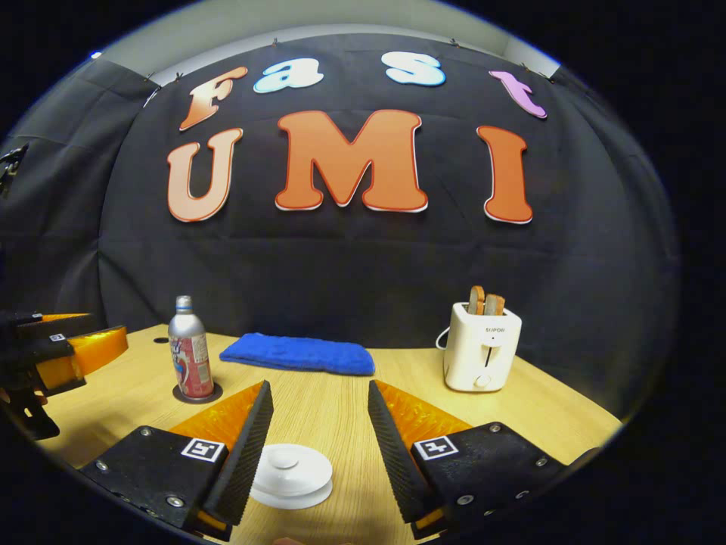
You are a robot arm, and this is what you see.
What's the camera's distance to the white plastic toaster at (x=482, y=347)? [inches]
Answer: 14.9
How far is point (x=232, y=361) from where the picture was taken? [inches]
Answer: 19.1
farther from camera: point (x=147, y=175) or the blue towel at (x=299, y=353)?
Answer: point (x=147, y=175)
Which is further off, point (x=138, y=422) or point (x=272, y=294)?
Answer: point (x=272, y=294)
